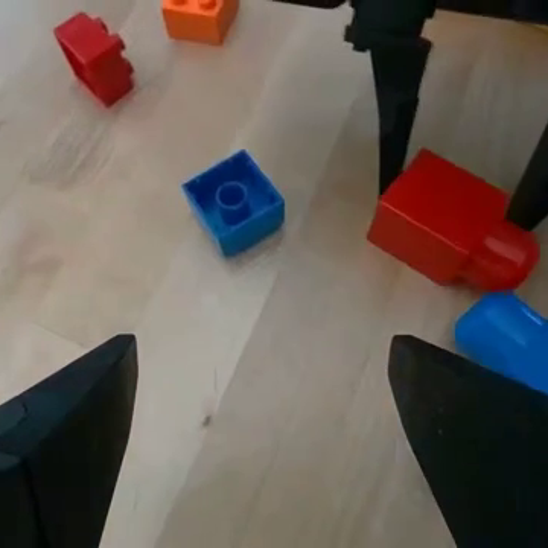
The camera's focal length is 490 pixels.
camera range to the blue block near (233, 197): 21.2 centimeters
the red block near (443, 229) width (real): 4.0 centimeters
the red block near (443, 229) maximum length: 5.9 centimeters
